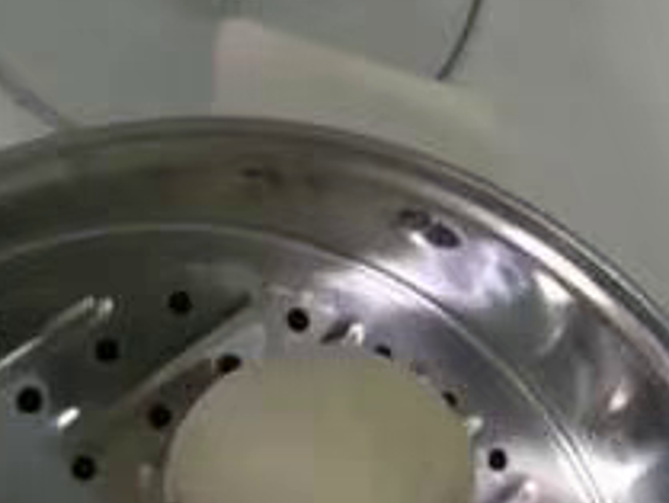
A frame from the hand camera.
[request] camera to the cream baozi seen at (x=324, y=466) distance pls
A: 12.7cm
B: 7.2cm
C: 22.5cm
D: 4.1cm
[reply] C: 22.5cm
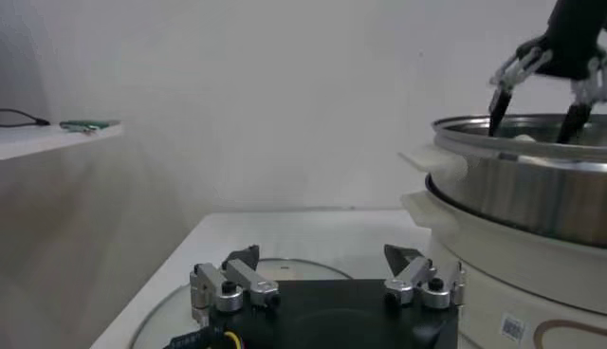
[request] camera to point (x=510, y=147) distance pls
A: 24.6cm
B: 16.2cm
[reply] A: 24.6cm
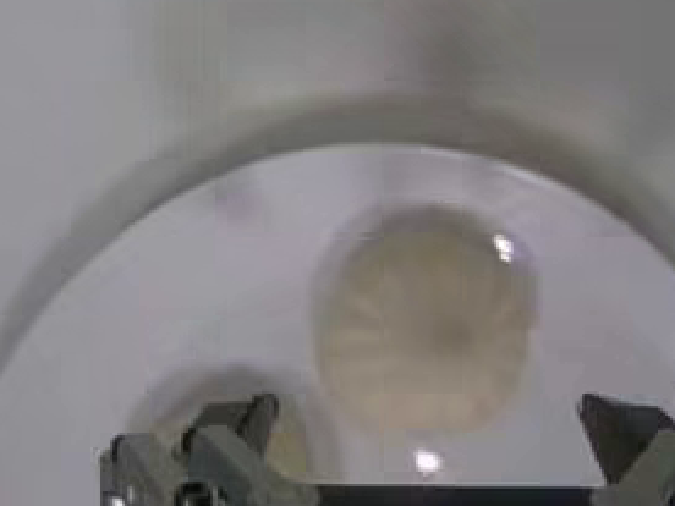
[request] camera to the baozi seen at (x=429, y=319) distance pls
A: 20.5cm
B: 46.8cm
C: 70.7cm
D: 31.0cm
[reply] D: 31.0cm
